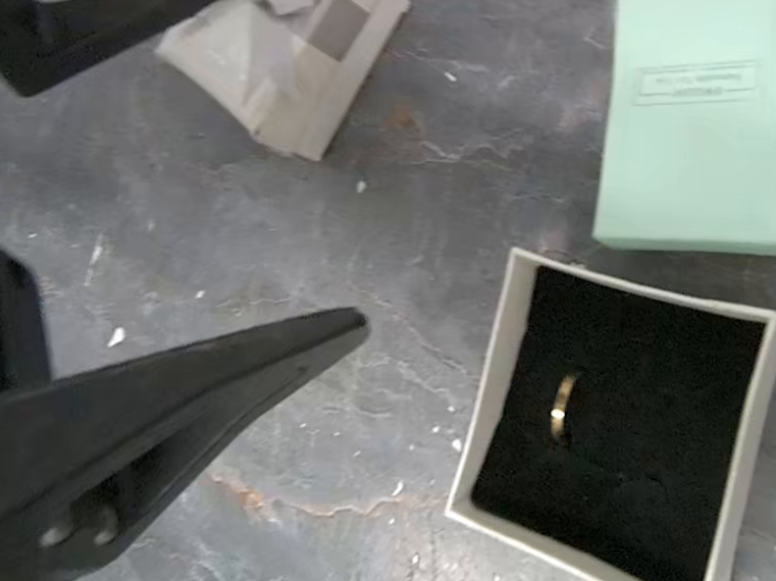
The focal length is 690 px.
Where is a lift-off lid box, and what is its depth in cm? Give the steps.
Position in the image: (746, 442)
Edge pixels: (474, 412), (750, 479)
Size in pixels = sqrt((750 - 474)^2 + (479 - 412)^2) = 284 px
Physical size ≈ 7.5 cm
Distance from the camera = focal length * physical size / size in pixels = 690 * 7.5 / 284 = 18.2 cm
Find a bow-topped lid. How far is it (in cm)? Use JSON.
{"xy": [315, 61], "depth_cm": 25.0}
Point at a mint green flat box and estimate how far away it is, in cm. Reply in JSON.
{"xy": [702, 92], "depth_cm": 18.1}
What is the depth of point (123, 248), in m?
0.331
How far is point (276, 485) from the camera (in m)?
0.262
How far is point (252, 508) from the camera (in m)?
0.265
